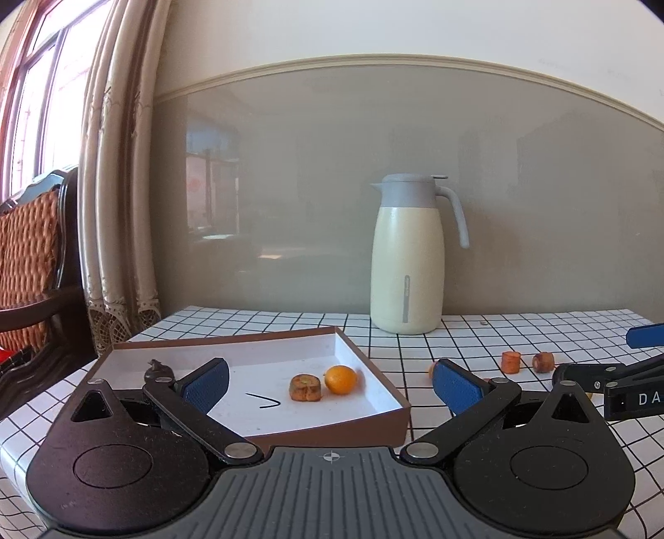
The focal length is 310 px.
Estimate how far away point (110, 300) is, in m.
0.581
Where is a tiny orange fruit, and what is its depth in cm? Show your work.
Pixel: (340, 377)
Endpoints: (324, 379), (356, 379)
Size in pixels = 356 - 324 = 32 px
Physical size: about 3.7 cm
Depth = focal length * physical size / size in pixels = 310 * 3.7 / 32 = 35.8 cm
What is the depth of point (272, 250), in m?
0.669
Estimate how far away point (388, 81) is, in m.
0.557
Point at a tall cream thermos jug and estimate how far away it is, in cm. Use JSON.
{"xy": [409, 246], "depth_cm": 49.3}
